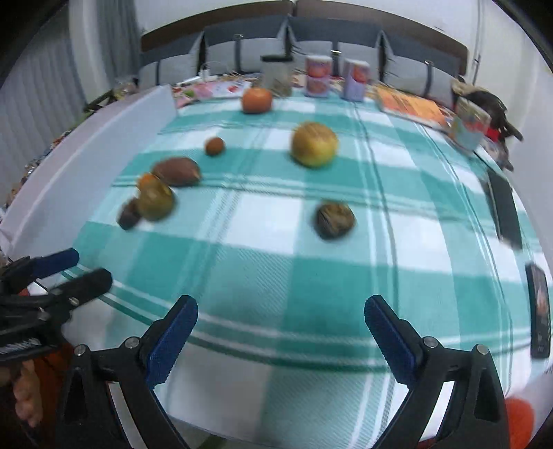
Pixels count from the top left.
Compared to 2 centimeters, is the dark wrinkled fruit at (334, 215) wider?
Yes.

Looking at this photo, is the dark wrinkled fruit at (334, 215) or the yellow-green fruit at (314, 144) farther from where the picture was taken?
The yellow-green fruit.

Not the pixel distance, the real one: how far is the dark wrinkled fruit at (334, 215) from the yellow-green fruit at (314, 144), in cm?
10.4 centimeters.

